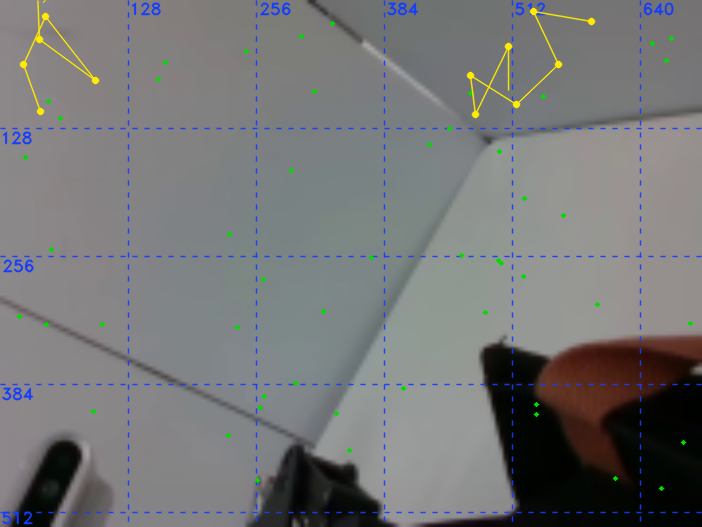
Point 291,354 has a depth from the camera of 0.720 m.
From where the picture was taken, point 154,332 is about 0.663 m away.
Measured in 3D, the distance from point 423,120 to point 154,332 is 0.366 m.
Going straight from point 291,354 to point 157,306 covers 0.150 m.
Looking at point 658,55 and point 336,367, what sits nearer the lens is point 658,55.
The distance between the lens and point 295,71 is 0.678 m.
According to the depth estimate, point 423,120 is 0.740 m from the camera.
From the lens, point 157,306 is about 0.661 m away.
